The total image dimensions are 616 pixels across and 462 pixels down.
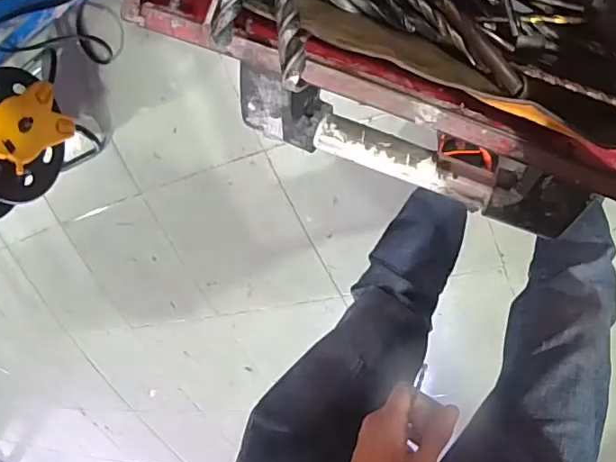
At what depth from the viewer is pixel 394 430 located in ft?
1.433

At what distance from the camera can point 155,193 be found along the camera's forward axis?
1.320 m

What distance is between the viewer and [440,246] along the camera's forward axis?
0.807 meters

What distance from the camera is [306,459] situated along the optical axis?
0.500 metres

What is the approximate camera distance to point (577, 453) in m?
0.454

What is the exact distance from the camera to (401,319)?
68.4 cm

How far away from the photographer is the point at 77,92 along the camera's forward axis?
1233mm

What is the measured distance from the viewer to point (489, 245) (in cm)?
110.5
